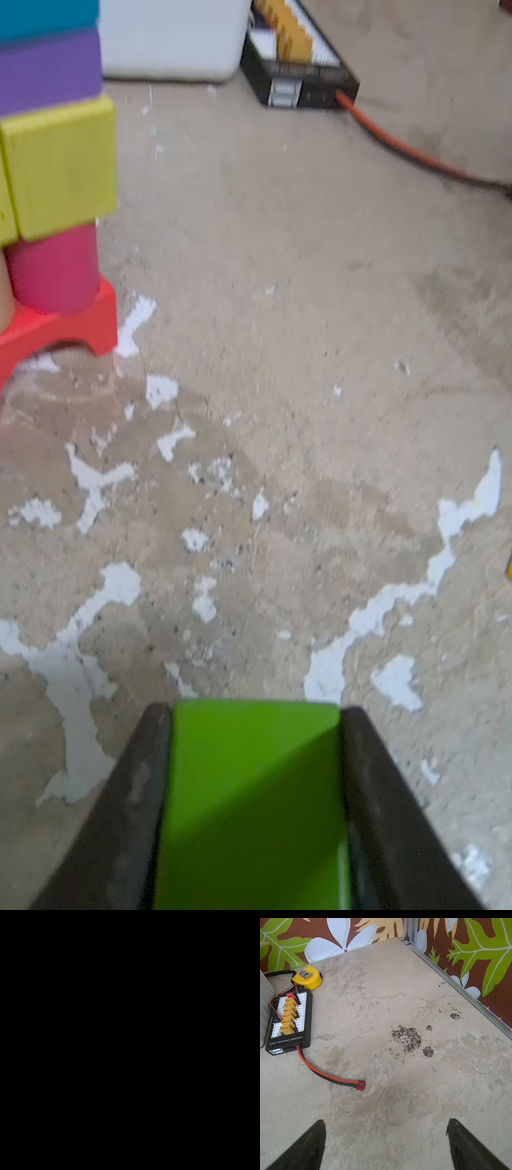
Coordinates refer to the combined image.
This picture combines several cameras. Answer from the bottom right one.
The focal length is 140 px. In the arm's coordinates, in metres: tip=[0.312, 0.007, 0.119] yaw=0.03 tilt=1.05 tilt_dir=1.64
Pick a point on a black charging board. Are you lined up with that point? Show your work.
Black charging board: at (289, 1022)
Where the gripper would land, going straight down: (391, 1137)
Offset right in the image ≈ -0.178 m
Offset up in the image ≈ 0.169 m
Image right, in the arm's axes = (cos(yaw), sin(yaw)) = (cos(0.03), sin(0.03)) = (1.000, 0.030)
Image up, in the arm's axes = (-sin(yaw), cos(yaw)) = (-0.030, 1.000)
Move = offset right × image right + offset up × image up = -0.178 × (1.000, 0.030) + 0.169 × (-0.030, 1.000) = (-0.183, 0.164) m
Target = tip + move = (0.312, 0.007) + (-0.183, 0.164) = (0.129, 0.171) m
Length of the move = √((-0.183)² + 0.164²) = 0.246 m
Lined up (within 0.02 m)? 0.246 ≥ 0.02, so no
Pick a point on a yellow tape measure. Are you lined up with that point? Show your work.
Yellow tape measure: at (308, 977)
Where the gripper would land, going straight down: (391, 1137)
Offset right in the image ≈ -0.178 m
Offset up in the image ≈ 0.293 m
Image right, in the arm's axes = (cos(yaw), sin(yaw)) = (cos(0.03), sin(0.03)) = (1.000, 0.030)
Image up, in the arm's axes = (-sin(yaw), cos(yaw)) = (-0.030, 1.000)
Move = offset right × image right + offset up × image up = -0.178 × (1.000, 0.030) + 0.293 × (-0.030, 1.000) = (-0.187, 0.288) m
Target = tip + move = (0.312, 0.007) + (-0.187, 0.288) = (0.125, 0.295) m
Length of the move = √((-0.187)² + 0.288²) = 0.343 m
Lined up (within 0.02 m)? 0.343 ≥ 0.02, so no
